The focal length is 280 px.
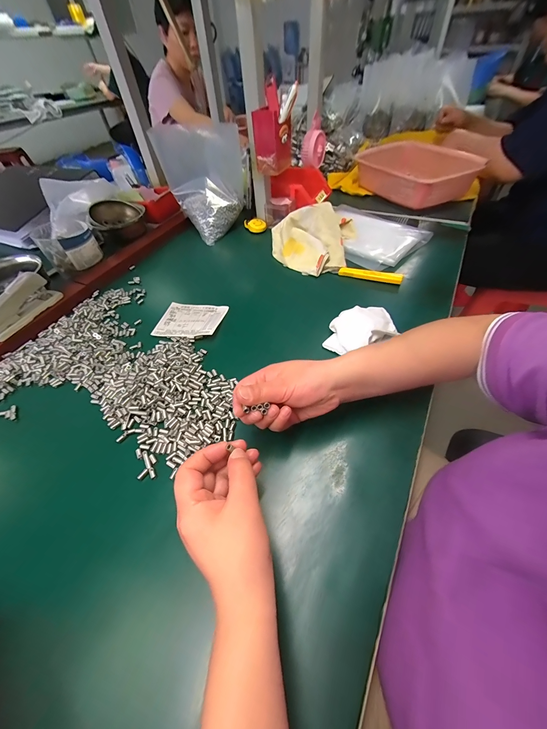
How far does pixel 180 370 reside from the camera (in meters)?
0.396

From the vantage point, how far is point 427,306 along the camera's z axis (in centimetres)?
50.1

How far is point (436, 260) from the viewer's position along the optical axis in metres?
0.527

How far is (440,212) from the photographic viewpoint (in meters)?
0.660

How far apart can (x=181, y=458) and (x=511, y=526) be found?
30.6cm

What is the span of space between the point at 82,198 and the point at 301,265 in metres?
0.542

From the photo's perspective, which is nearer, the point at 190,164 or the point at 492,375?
the point at 492,375

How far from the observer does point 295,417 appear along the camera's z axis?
0.309 metres

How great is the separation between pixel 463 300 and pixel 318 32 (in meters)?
1.101

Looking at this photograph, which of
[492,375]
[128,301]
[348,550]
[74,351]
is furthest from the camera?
[128,301]

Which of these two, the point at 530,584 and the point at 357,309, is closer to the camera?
the point at 530,584

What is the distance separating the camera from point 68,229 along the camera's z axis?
2.130ft

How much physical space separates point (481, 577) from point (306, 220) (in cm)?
58.8

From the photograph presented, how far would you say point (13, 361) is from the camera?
425 millimetres

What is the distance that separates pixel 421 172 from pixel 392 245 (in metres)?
0.467

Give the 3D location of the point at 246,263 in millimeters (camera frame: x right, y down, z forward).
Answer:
(-68, -250, 685)

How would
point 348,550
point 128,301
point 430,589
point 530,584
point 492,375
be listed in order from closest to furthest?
point 530,584, point 430,589, point 348,550, point 492,375, point 128,301

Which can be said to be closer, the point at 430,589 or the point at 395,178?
the point at 430,589

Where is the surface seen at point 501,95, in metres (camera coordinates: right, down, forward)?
(1.218, -1.439, 1.475)

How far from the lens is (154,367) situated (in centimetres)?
39.6

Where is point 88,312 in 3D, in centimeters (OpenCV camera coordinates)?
(-33.6, -9.4, 50.0)

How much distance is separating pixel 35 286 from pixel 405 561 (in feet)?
2.149

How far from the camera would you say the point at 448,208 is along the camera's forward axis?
68.4 cm
